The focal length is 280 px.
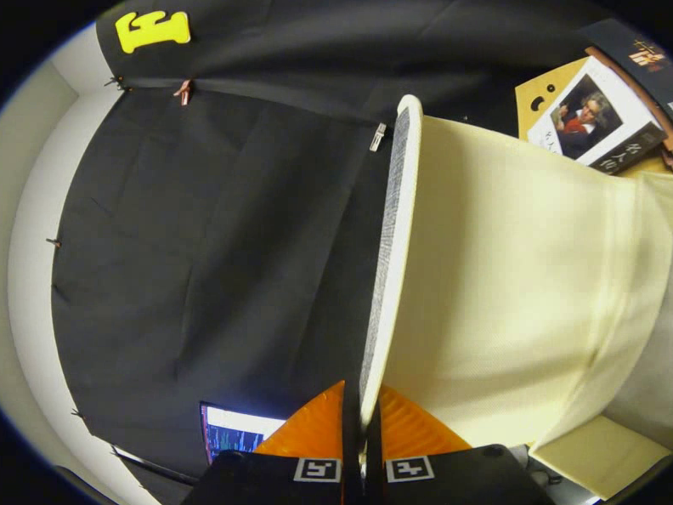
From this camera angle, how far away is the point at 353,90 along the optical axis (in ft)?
2.35

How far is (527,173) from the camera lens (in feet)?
0.43

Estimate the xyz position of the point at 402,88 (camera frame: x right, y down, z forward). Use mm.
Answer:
(173, -546, 657)

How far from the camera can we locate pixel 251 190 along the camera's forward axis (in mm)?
841

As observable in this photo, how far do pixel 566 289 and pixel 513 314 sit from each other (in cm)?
4.8

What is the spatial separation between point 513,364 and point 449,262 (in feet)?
0.30

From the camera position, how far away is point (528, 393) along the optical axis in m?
0.14

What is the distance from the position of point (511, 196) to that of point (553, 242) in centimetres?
4.5

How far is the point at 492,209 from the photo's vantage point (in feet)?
0.44

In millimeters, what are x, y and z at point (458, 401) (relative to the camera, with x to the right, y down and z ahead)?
(75, 108, 140)

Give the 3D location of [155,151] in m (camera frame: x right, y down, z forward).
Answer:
(-0.683, -0.437, 0.811)

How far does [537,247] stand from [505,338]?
0.217 feet

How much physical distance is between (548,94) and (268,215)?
2.756 ft

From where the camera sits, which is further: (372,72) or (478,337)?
(372,72)

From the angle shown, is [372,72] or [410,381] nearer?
[410,381]

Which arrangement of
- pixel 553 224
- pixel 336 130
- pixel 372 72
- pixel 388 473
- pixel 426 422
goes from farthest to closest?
1. pixel 336 130
2. pixel 372 72
3. pixel 553 224
4. pixel 426 422
5. pixel 388 473

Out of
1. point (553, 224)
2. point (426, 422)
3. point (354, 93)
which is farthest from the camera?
point (354, 93)

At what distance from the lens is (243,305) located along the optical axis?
32.01 inches

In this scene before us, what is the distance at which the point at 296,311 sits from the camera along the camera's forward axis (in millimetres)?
828

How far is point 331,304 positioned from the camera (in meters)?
0.84

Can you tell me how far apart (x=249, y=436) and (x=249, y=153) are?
102.1cm

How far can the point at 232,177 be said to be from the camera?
0.84 meters

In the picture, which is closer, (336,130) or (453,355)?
(453,355)
